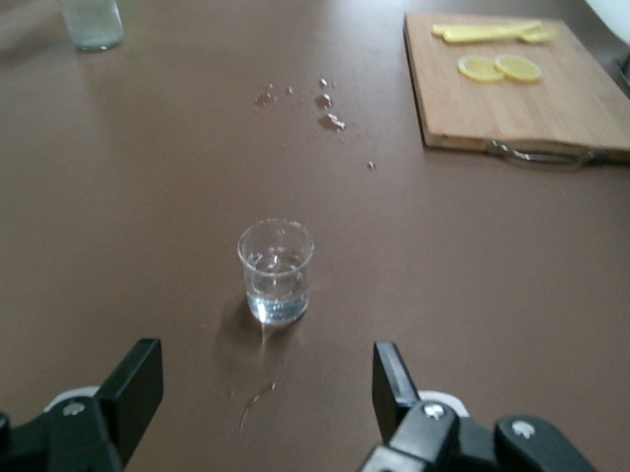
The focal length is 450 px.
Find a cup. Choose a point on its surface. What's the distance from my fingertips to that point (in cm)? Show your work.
Where the fingertips would meet: at (270, 358), depth ≈ 16.4 cm
Cup: at (275, 249), depth ≈ 36.2 cm
Forward = object depth - fingertip depth = 36.2 - 16.4 = 19.8 cm
Right of the fingertips ≈ -0.9 cm
Down from the fingertips ≈ -1.5 cm
Distance = √(forward² + right² + down²) = √(19.8² + (-0.9)² + (-1.5)²) = 19.9 cm
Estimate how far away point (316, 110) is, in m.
0.518
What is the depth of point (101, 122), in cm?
49.7
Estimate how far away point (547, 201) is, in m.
0.409
